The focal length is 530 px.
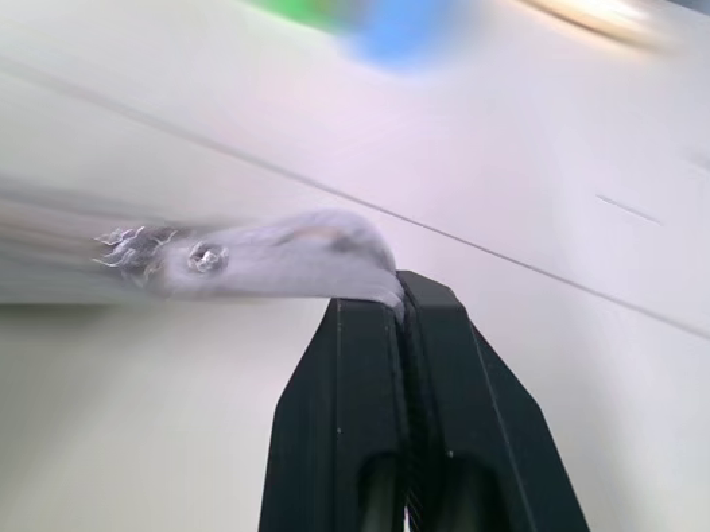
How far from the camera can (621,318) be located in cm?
28.5

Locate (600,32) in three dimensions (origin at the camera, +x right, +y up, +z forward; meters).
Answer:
(0.224, 0.213, 0.485)

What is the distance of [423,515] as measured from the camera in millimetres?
67

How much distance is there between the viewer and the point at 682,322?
0.295 meters

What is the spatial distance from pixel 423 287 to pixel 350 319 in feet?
0.048

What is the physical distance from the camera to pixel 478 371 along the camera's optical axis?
0.069 m

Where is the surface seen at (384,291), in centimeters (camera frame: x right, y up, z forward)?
(0.5, -0.4, 8.5)

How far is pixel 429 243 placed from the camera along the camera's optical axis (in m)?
0.278

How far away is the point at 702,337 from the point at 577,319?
76 mm

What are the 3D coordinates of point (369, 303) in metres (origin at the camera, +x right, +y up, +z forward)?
(0.002, -0.006, 0.081)

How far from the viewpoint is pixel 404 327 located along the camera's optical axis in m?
0.078

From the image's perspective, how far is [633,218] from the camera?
1.108 ft

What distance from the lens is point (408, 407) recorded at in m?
0.069

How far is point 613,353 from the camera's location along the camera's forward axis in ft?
0.884
